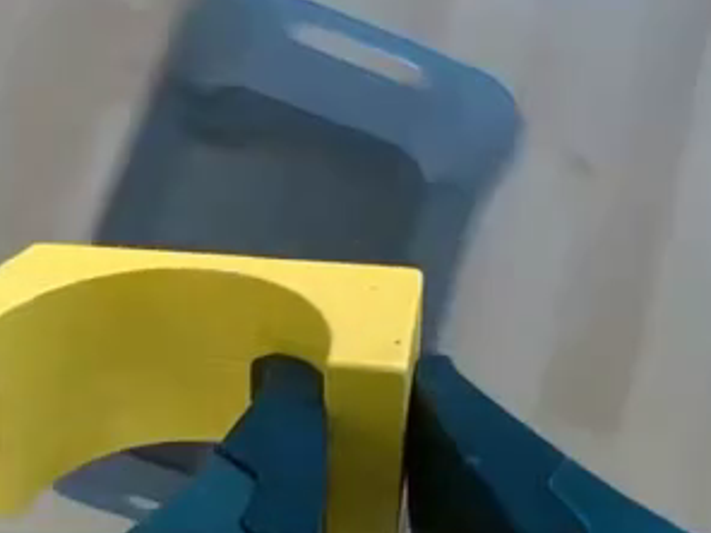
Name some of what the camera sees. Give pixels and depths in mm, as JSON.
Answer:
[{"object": "yellow arch", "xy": [373, 332], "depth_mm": 98}, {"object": "yellow arch-shaped block", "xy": [166, 370], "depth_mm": 119}]

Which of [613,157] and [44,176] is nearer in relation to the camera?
[44,176]

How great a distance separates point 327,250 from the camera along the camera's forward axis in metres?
0.371

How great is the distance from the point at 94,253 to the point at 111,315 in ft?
0.036

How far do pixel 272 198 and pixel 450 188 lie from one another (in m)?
0.090

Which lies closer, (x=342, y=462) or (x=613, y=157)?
(x=342, y=462)

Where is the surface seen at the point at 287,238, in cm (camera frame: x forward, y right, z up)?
(36.7, -3.3, 1.3)

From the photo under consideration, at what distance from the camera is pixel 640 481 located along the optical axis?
0.395 metres

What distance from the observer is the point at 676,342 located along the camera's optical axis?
41.5 centimetres

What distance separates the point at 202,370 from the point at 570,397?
307 mm

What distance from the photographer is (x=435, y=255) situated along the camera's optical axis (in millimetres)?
383

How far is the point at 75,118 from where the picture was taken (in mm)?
348

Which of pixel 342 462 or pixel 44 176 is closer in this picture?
pixel 342 462

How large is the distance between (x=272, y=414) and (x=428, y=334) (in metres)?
0.294

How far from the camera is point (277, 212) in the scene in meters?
0.368

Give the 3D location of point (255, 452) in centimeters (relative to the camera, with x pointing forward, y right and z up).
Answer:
(7.4, -1.0, -1.8)

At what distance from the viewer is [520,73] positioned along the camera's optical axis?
41.4 centimetres

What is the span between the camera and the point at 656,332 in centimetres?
41.3
